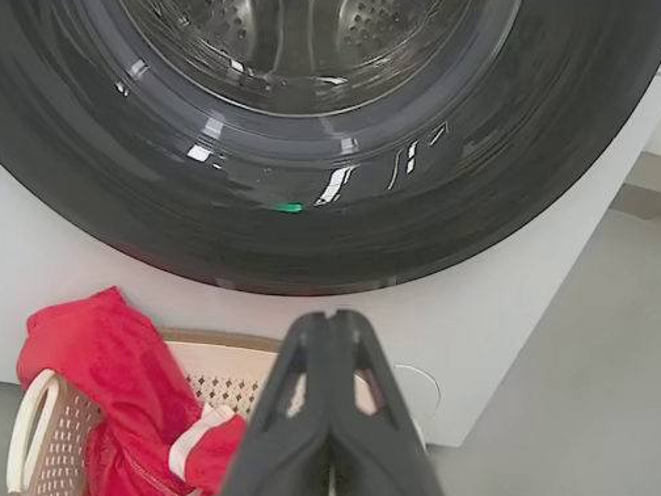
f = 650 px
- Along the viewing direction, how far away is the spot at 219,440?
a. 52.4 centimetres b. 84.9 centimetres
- a
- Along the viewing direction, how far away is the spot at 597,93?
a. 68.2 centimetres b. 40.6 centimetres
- b
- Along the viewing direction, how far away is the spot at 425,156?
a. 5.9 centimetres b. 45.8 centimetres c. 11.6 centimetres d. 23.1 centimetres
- b
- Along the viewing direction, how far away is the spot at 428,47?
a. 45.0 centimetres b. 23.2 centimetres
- a
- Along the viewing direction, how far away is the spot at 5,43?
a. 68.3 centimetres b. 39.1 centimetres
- b
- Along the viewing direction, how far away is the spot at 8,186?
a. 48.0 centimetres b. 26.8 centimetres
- a
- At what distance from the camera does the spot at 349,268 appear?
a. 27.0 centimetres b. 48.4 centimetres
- b
